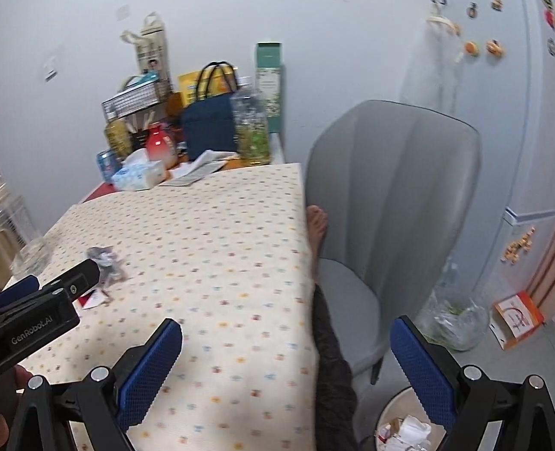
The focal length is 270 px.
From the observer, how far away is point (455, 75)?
2.287 feet

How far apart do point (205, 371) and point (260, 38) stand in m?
1.049

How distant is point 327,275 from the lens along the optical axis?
28.23 inches

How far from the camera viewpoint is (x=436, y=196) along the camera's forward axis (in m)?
0.410

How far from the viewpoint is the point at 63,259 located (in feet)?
1.363

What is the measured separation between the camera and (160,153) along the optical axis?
698mm

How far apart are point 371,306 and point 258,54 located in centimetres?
89.7

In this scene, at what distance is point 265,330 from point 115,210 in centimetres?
51.4

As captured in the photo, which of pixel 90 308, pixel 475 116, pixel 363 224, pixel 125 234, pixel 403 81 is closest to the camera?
pixel 90 308

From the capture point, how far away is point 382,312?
0.564 metres

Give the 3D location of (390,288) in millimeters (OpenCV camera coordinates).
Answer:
(258, 142, 553)

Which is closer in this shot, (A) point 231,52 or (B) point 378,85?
(A) point 231,52

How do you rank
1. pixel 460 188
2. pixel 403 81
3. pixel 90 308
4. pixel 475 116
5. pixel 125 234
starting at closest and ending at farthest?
1. pixel 90 308
2. pixel 460 188
3. pixel 125 234
4. pixel 475 116
5. pixel 403 81

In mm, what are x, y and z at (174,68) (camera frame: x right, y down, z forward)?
(-414, -638, 867)

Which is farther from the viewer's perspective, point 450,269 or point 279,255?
point 450,269

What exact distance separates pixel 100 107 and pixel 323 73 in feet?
3.204

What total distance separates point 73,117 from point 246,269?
1252 millimetres

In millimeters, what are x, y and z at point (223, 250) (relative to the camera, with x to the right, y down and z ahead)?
(-79, 35, 382)

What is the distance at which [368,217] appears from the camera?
0.640 meters

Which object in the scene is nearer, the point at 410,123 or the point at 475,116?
the point at 410,123

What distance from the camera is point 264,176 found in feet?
1.937

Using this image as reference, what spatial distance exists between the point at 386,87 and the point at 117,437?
1.187 metres

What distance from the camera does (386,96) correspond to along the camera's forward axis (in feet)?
3.095
